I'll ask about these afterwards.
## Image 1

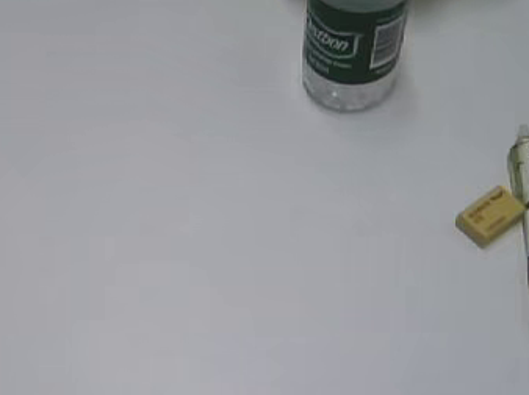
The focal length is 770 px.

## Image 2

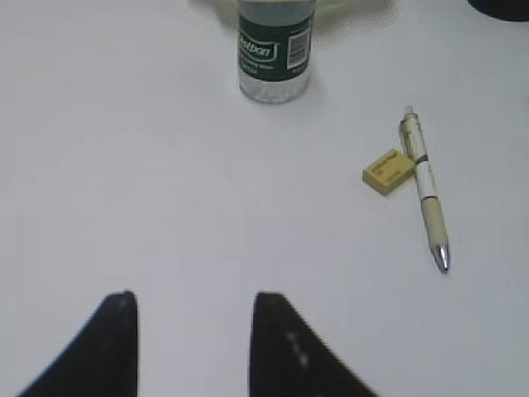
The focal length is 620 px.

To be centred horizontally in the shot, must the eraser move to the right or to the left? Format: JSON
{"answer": "left"}
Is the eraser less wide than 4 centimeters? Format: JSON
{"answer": true}
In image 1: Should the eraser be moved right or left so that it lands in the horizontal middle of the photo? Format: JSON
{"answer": "left"}
